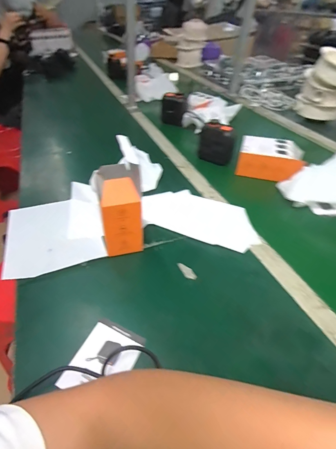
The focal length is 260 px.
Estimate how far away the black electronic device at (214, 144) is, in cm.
67.9
